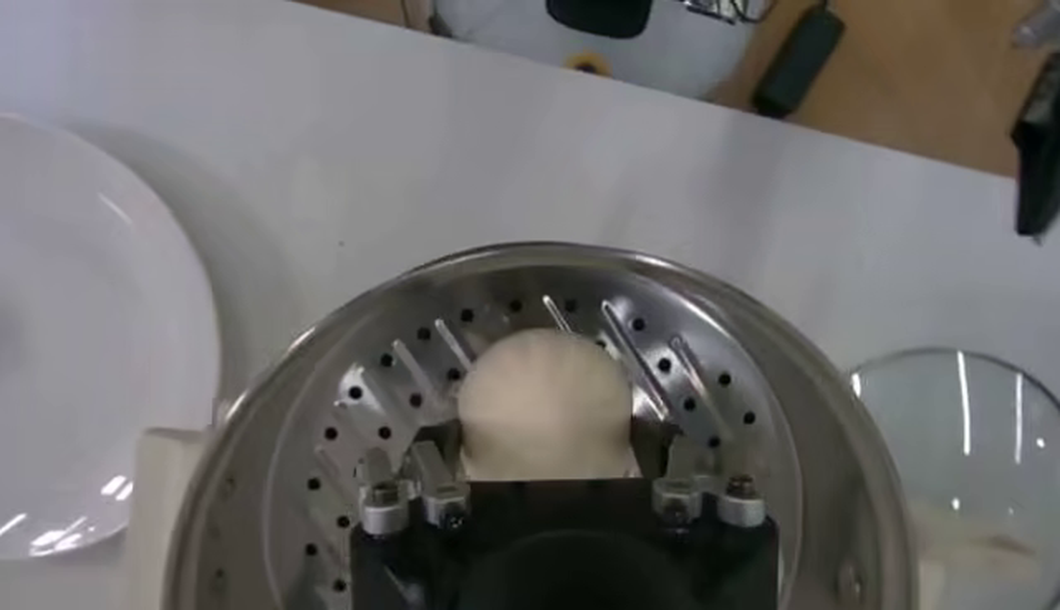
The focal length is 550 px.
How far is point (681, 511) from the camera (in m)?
0.147
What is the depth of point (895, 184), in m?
0.431
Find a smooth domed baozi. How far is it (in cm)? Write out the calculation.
Pixel: (545, 396)
Edges: (458, 409), (630, 400)
Size in pixels = sqrt((630 - 458)^2 + (409 - 400)^2) = 172 px
Physical size: about 7.6 cm
Distance = focal length * physical size / size in pixels = 550 * 7.6 / 172 = 24.3 cm
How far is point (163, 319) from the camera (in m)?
0.397
